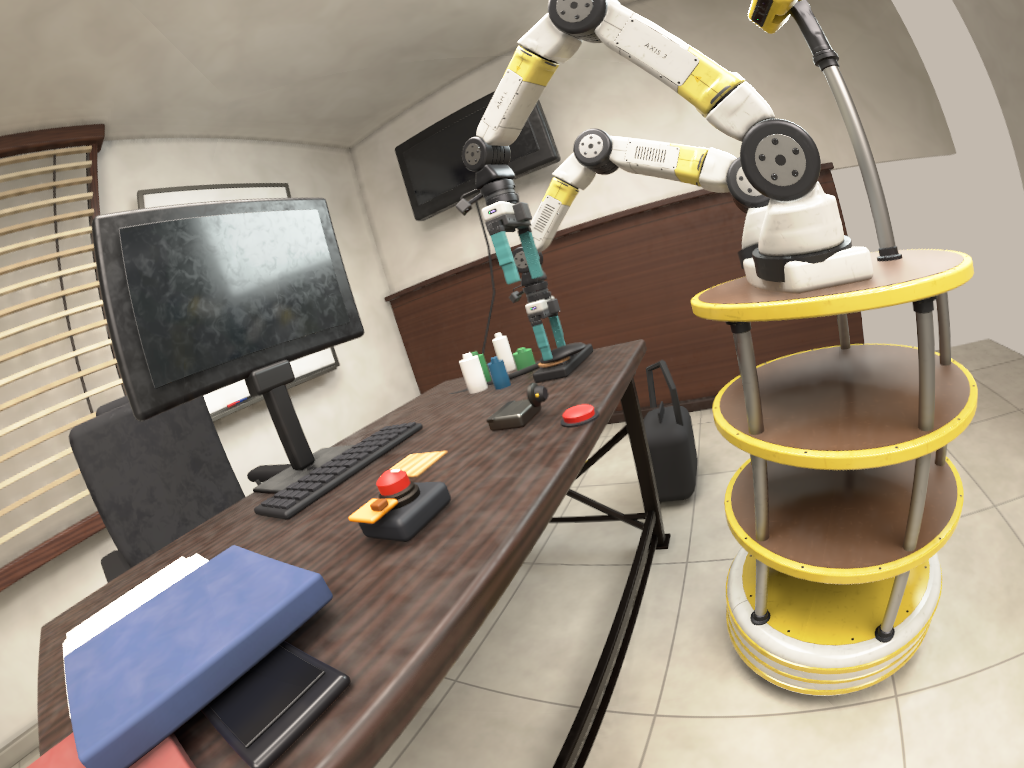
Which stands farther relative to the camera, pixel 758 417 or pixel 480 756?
pixel 480 756

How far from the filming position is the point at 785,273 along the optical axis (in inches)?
19.16

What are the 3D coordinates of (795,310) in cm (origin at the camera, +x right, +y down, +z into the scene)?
(36.9, -9.6, 45.1)

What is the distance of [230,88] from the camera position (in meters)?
1.544

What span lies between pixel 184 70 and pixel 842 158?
3604mm

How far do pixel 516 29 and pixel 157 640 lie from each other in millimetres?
3077

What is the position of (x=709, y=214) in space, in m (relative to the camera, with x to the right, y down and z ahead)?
(1.144, -0.982, 2.097)

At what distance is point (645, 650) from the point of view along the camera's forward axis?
95.7cm

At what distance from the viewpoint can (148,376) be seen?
24.36 inches

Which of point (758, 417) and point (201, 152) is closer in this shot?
point (758, 417)

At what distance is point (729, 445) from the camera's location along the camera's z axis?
1904 mm

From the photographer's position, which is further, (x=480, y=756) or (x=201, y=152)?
(x=201, y=152)

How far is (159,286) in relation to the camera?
646 millimetres

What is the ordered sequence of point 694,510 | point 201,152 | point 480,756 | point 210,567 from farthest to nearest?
point 201,152 > point 694,510 > point 480,756 > point 210,567

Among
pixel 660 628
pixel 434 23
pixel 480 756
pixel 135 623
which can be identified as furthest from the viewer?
pixel 434 23

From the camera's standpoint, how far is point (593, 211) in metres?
2.433

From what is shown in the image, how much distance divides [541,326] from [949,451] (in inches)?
70.13

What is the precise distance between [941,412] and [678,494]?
1239 mm

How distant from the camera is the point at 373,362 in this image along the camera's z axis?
9.956 feet

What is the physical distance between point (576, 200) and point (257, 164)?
7.250 feet

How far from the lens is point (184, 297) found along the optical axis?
2.296ft

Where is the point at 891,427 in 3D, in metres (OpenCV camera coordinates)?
(0.577, 0.066, 0.447)

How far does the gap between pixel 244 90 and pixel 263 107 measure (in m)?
0.266
